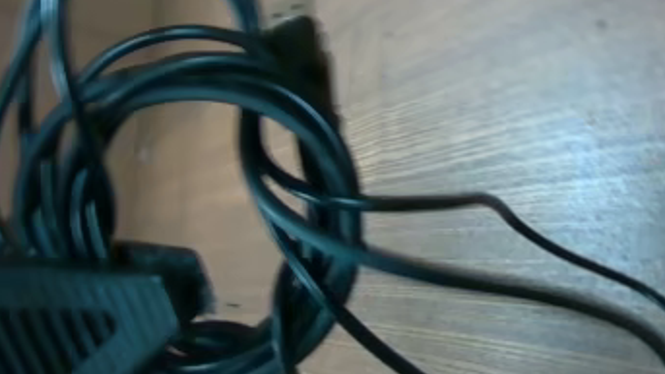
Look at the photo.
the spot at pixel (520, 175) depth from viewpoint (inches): 10
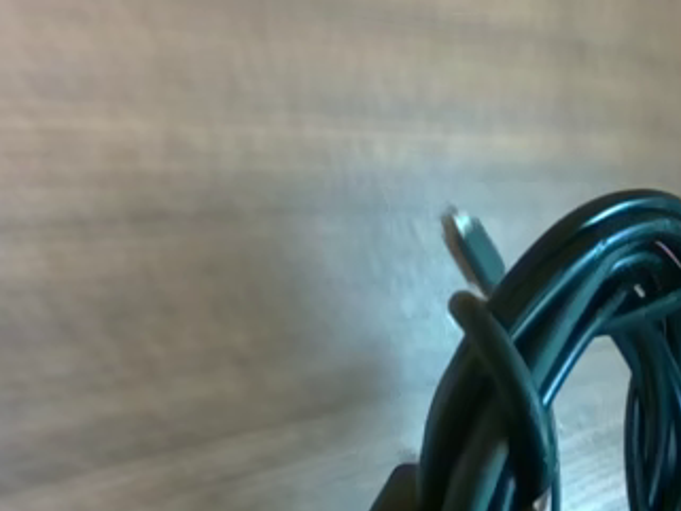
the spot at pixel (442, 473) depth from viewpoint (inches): 3
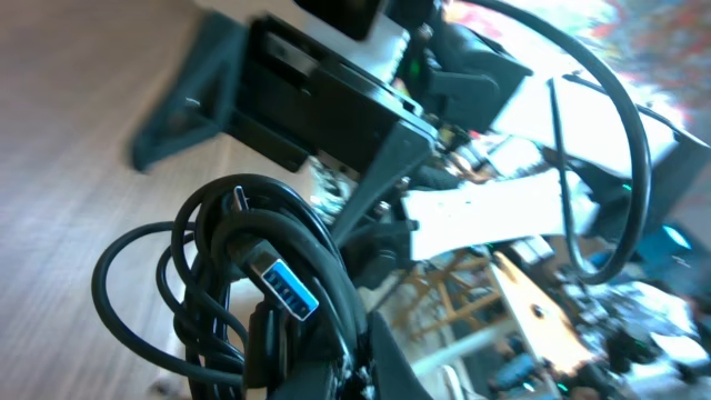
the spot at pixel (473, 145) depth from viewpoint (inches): 78
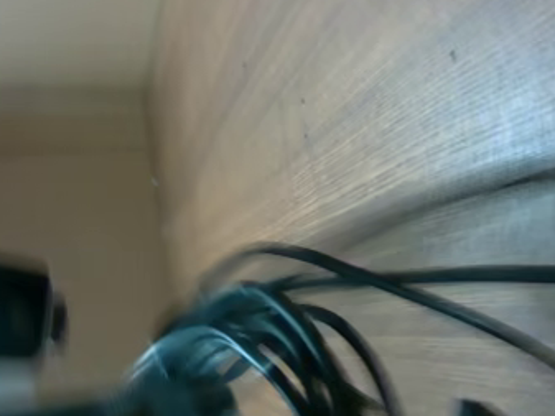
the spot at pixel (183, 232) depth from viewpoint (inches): 32
